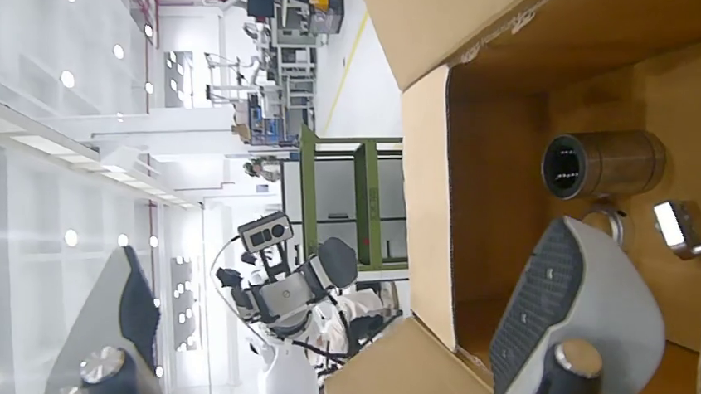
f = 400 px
**Question:** From the image, estimate how long the cylinder at pixel (x=579, y=163) really is. Measure in m. Just the number.
**Answer:** 0.087

**Question:** Give me the width of the cylinder at pixel (x=579, y=163), please. Measure in m. Just the number.
**Answer:** 0.046

**Question:** Camera-to-cylinder at pixel (x=579, y=163) range in m? Just the number.
**Answer:** 0.273

